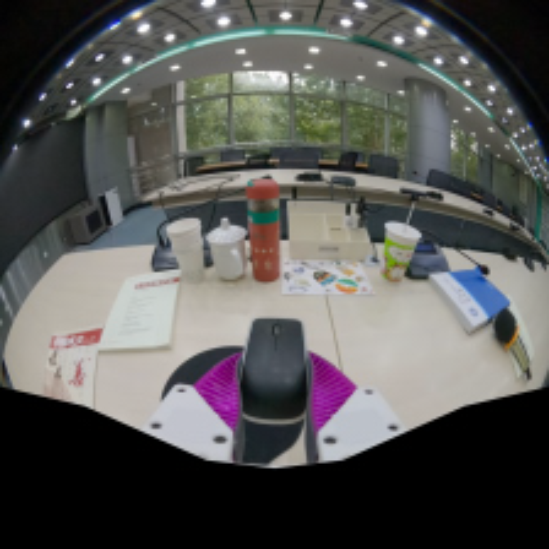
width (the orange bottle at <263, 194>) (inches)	2.2
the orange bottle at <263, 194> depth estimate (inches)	15.2
